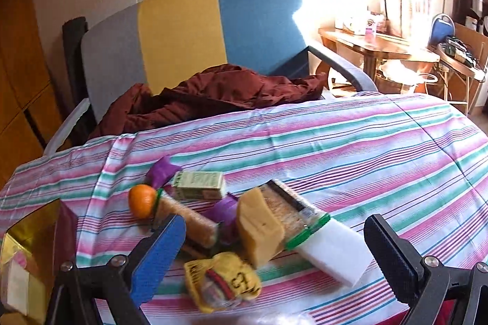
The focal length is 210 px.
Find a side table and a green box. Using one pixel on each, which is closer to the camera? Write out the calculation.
Side table: at (379, 47), depth ≈ 80.2 cm
Green box: at (198, 184), depth ≈ 27.3 cm
Compare the depths: 27.3 < 80.2
Closer to the camera: green box
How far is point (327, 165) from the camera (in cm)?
32.8
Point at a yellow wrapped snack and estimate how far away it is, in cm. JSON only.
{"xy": [221, 285], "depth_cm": 15.5}
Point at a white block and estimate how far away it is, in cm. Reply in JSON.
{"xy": [332, 251], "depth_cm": 20.5}
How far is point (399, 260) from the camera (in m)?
0.07
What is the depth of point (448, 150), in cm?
33.1
